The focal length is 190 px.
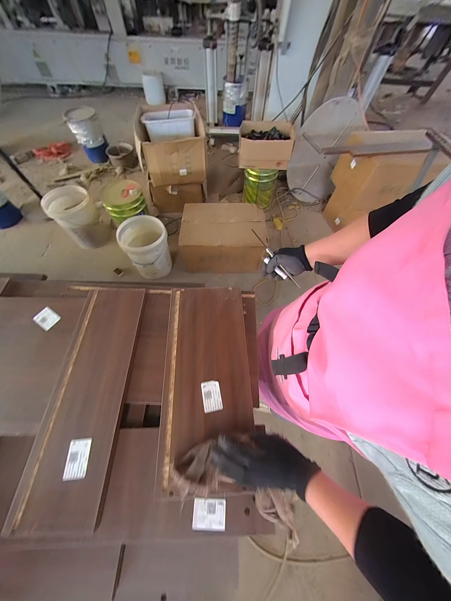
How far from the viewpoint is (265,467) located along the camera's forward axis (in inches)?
12.57

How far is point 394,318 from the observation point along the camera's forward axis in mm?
164

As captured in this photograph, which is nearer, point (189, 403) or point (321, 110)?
point (189, 403)

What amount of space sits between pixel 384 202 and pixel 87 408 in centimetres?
207.3

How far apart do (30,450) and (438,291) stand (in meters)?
0.67

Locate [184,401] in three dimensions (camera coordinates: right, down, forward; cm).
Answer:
(-9.1, 22.2, 42.7)

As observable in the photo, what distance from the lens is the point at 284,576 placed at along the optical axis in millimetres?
832

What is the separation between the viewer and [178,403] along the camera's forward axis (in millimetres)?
426

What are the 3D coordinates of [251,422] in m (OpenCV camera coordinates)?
(0.053, 0.249, 0.396)

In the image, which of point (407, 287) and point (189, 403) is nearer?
point (407, 287)

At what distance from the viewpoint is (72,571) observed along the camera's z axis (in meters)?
0.33

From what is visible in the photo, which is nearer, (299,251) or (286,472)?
(286,472)

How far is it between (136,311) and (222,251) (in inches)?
36.12

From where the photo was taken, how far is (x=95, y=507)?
1.164ft

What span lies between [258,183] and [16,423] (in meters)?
1.83

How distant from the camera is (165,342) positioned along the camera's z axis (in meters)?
0.50

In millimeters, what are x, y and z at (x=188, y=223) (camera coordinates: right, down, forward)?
(-256, -533, 1346)

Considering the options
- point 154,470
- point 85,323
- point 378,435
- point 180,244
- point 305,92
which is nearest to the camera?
point 378,435

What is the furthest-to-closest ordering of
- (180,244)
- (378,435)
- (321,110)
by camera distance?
(321,110), (180,244), (378,435)

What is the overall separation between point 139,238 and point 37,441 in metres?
1.30

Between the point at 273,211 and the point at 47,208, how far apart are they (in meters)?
1.80

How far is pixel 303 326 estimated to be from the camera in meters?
0.35

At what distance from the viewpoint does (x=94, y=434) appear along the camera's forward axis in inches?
15.89
